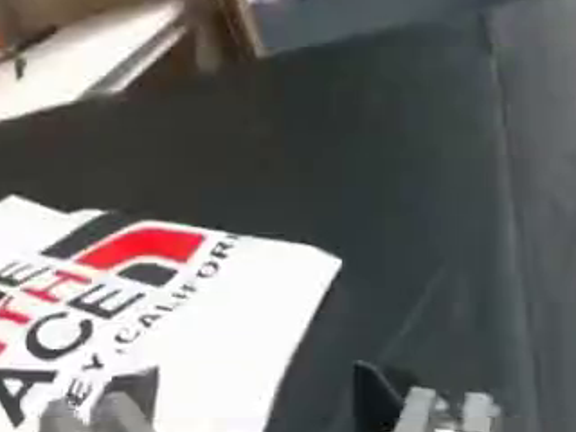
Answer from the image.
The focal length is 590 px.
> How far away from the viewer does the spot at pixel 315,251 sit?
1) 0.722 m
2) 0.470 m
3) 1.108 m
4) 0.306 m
4
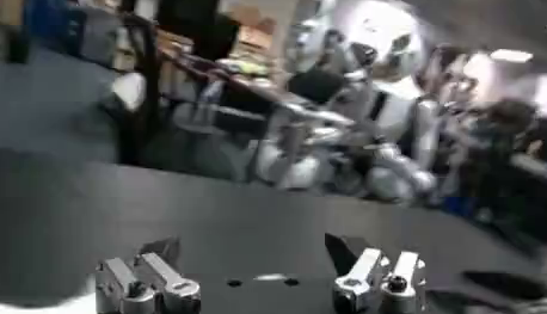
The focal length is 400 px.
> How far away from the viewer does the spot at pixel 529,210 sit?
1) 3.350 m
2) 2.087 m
1
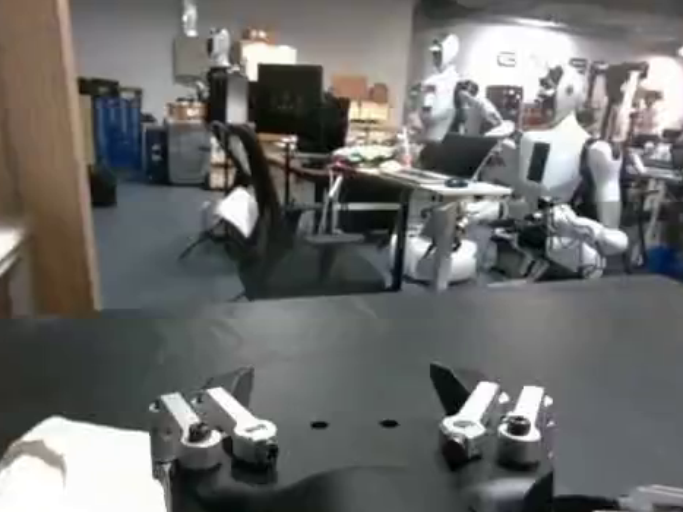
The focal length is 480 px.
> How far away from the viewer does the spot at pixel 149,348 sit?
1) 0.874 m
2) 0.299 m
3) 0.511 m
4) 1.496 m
3
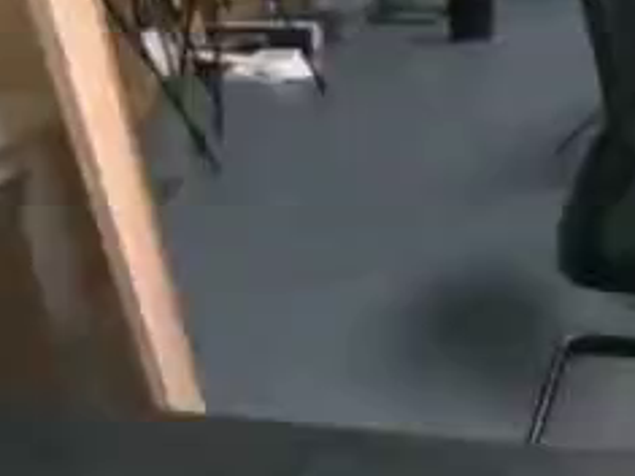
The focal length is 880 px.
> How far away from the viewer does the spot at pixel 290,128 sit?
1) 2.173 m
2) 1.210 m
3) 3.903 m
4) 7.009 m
3
